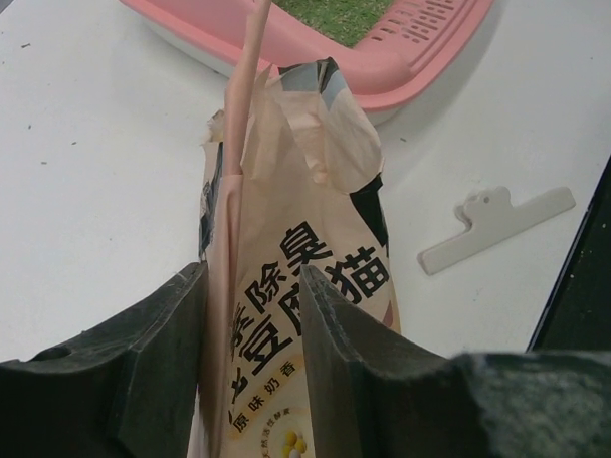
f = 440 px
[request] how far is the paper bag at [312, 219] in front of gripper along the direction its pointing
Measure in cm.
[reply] 5.1
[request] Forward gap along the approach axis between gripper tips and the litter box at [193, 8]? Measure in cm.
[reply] 30.3
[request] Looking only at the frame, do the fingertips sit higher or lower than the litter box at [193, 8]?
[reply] lower
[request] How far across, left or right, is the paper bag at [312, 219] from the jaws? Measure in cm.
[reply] right by 2.5
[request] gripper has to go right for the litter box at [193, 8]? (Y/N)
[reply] N
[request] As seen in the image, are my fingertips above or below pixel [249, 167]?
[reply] below
